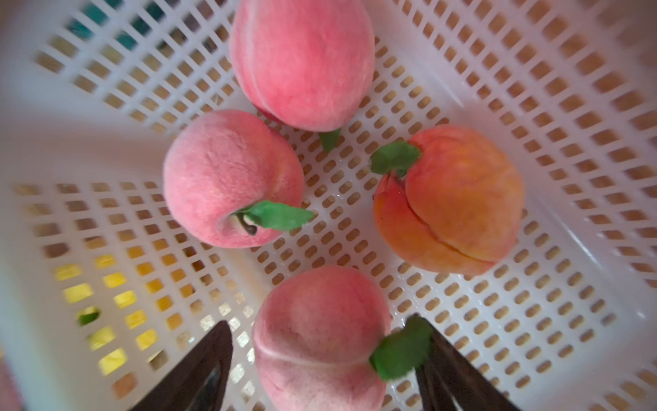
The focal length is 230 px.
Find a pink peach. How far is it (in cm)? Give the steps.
Location: (312, 302)
Endpoints: (252, 338), (382, 338)
Span in pixels = 382 - 252 = 130 px
Physical span ≈ 5.5 cm
Depth = focal length · physical span / span in pixels = 230 · 5.5 / 130 = 9.7 cm
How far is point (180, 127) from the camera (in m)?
0.166
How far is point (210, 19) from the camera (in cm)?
13.1
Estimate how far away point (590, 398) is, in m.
0.132
